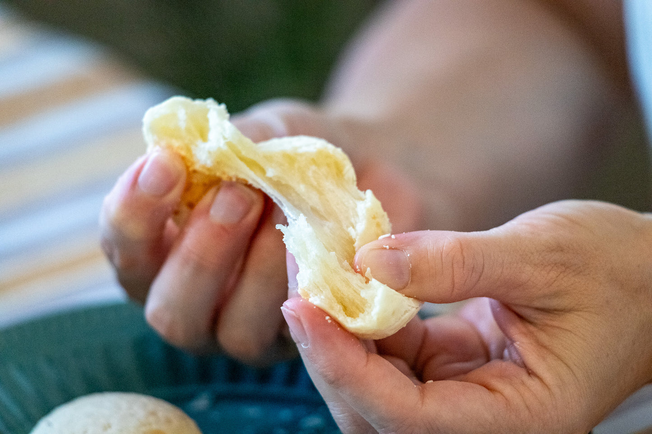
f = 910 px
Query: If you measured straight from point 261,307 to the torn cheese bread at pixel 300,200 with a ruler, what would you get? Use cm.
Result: Somewhere around 6.4 centimeters.
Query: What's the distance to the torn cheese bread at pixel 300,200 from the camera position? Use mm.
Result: Roughly 295 millimeters.
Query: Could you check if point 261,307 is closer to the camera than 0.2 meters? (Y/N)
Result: N
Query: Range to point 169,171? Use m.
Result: Maybe 0.311 meters.
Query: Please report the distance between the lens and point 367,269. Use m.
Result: It's 0.261 meters away.
